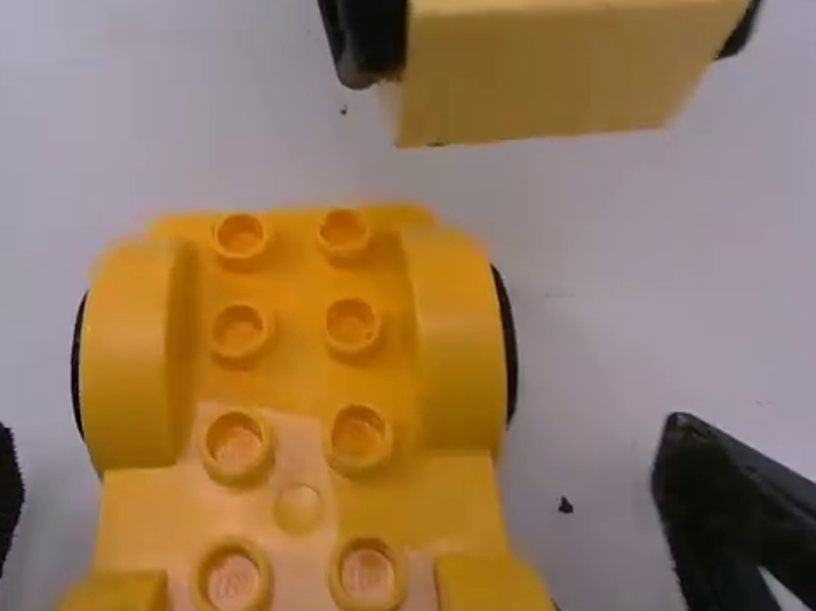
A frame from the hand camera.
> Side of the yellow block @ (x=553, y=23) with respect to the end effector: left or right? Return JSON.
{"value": "right"}
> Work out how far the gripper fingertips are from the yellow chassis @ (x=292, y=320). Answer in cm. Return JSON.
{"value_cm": 2.0}
